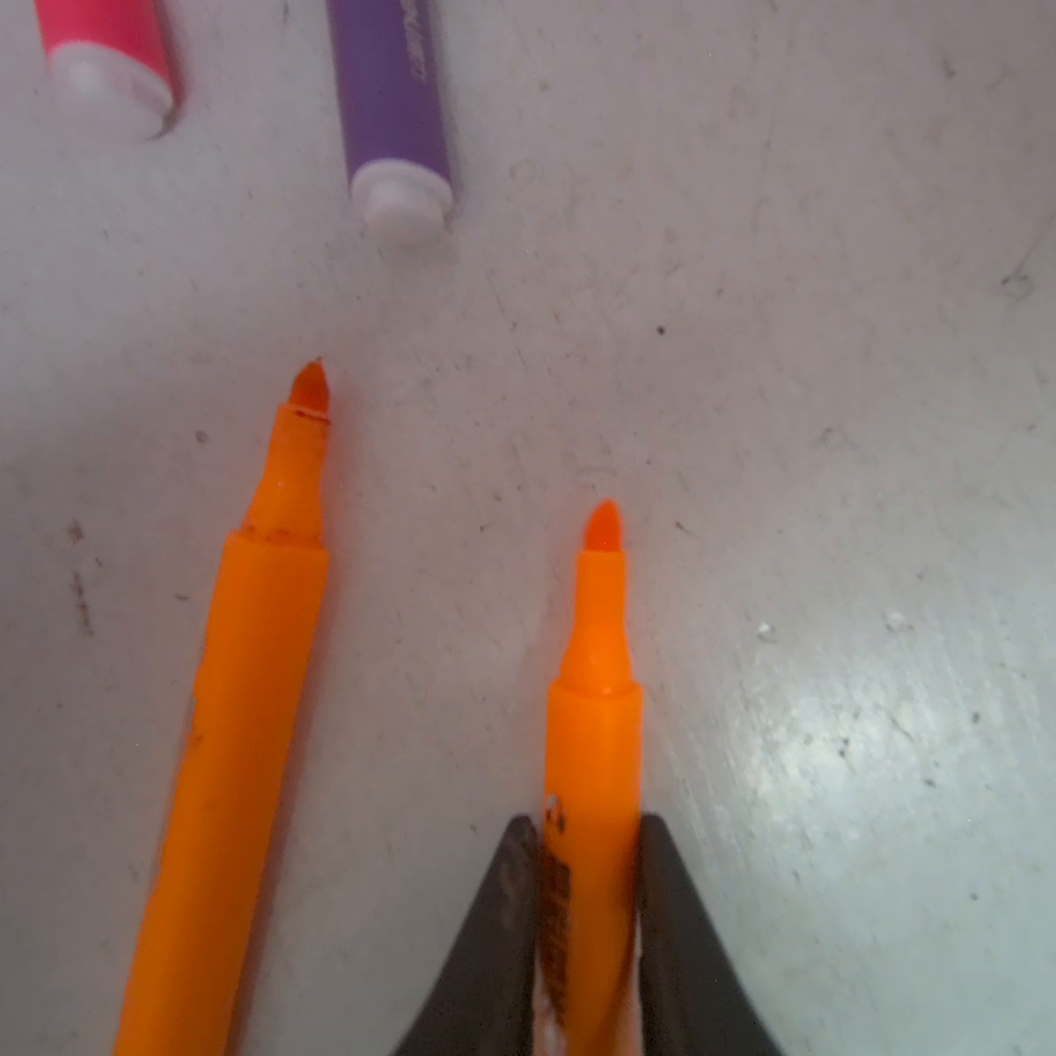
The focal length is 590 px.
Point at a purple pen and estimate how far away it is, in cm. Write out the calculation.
Pixel: (387, 129)
Edges: (341, 125), (441, 113)
Apparent size = √((441 - 341)² + (125 - 113)²) = 101 px
Real size ≈ 1.5 cm
Distance = focal length × real size / apparent size = 590 × 1.5 / 101 = 8.8 cm
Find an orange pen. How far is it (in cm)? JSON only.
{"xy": [194, 940], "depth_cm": 8.5}
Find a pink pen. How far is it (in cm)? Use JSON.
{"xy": [106, 53], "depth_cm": 8.6}
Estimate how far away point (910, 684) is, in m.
0.097
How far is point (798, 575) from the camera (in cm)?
9.8
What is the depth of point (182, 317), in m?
0.098
